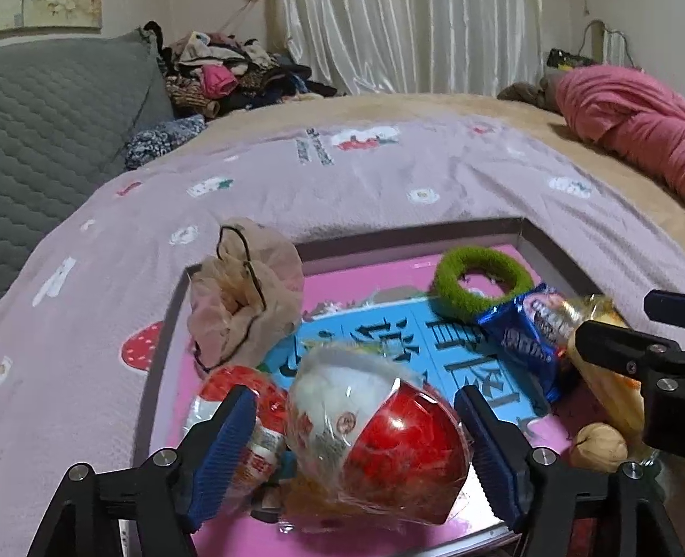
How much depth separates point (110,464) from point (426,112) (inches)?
About 28.1 inches.
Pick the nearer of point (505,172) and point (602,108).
Going with point (505,172).
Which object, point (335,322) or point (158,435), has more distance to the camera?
Point (335,322) is further.
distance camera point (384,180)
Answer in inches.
The camera is 15.4 inches from point (384,180).
